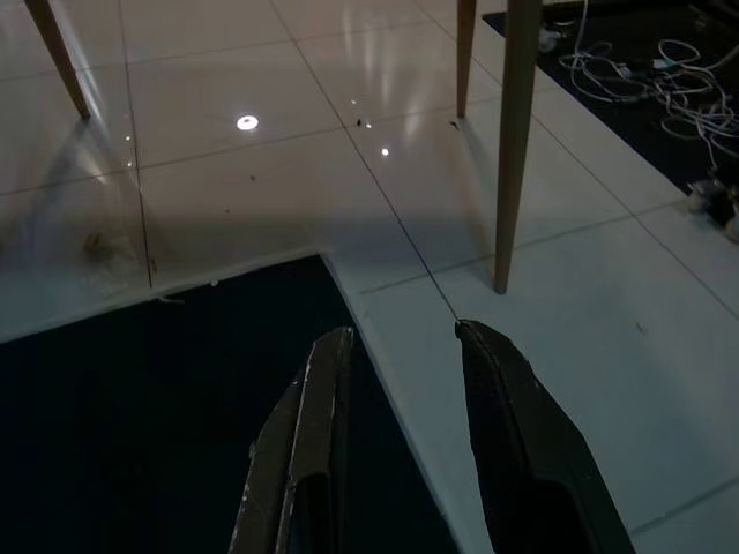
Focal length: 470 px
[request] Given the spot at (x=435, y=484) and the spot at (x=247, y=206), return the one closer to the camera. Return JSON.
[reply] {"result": "spot at (x=435, y=484)"}
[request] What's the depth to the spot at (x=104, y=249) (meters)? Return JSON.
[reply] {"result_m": 0.964}
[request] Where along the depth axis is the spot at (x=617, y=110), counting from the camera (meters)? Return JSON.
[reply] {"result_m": 1.375}
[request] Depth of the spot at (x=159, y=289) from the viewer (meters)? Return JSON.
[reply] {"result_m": 0.913}
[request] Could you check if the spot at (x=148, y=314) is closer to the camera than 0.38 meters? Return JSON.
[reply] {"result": false}
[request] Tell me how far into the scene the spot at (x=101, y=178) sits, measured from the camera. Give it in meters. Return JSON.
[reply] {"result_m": 1.094}
